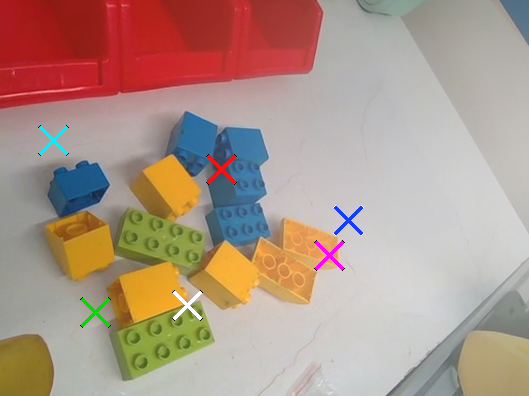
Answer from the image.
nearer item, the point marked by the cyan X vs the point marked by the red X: the point marked by the cyan X
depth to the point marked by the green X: 27.0 centimetres
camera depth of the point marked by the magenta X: 39.0 centimetres
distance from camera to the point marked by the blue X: 45.3 centimetres
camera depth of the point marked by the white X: 28.5 centimetres
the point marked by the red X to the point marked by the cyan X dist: 13.2 centimetres
